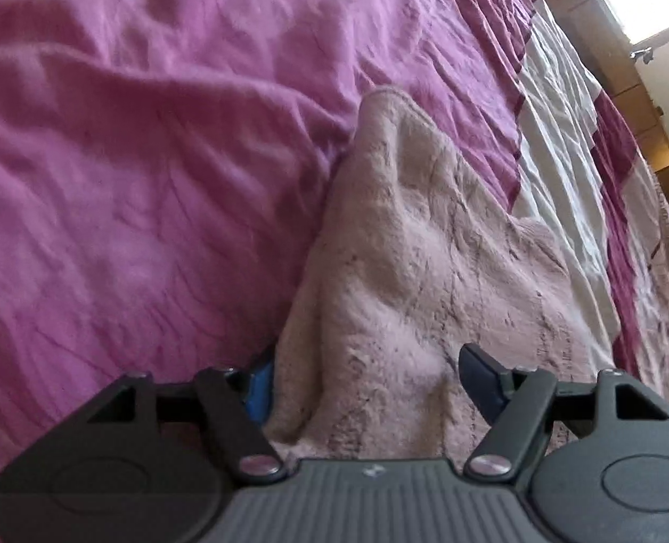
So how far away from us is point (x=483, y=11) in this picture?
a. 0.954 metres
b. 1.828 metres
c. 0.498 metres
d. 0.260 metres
c. 0.498 metres
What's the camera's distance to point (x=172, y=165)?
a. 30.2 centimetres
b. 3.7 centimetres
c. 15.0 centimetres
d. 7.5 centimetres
c. 15.0 centimetres
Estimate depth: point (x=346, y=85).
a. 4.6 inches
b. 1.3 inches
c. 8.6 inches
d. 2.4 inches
c. 8.6 inches
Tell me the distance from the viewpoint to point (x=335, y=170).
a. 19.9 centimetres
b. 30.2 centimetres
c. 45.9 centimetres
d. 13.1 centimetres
a. 19.9 centimetres
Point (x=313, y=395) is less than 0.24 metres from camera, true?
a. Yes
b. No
a. Yes
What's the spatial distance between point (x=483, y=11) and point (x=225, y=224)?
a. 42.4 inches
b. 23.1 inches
b. 23.1 inches
